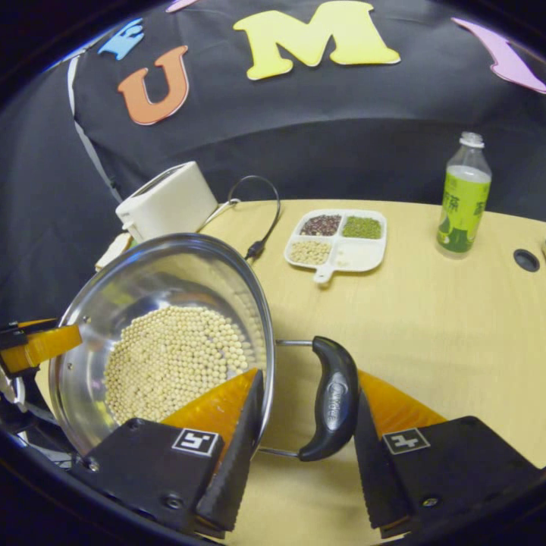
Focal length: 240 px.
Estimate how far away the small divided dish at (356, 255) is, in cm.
39.8
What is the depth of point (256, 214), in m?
0.531
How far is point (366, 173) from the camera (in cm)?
53.6
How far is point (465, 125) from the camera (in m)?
0.335
